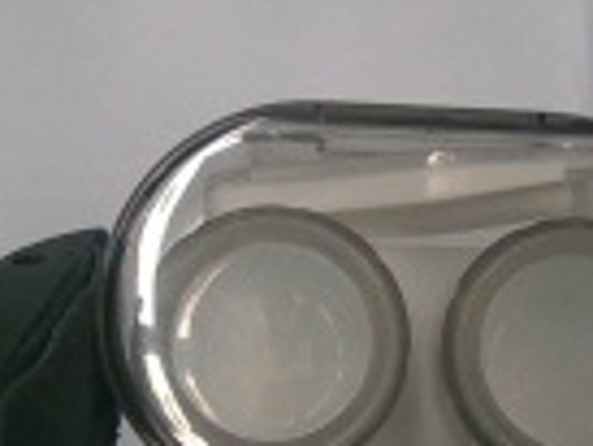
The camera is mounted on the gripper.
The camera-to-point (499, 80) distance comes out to 20.5 cm.
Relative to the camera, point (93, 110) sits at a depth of 19.4 cm.
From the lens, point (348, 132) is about 8.8 cm away.
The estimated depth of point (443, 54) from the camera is 20.7 cm.
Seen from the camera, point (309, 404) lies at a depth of 7.9 cm.
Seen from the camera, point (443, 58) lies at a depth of 20.6 cm.
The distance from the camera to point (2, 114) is 19.2 cm.
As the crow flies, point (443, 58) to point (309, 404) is 14.1 cm.
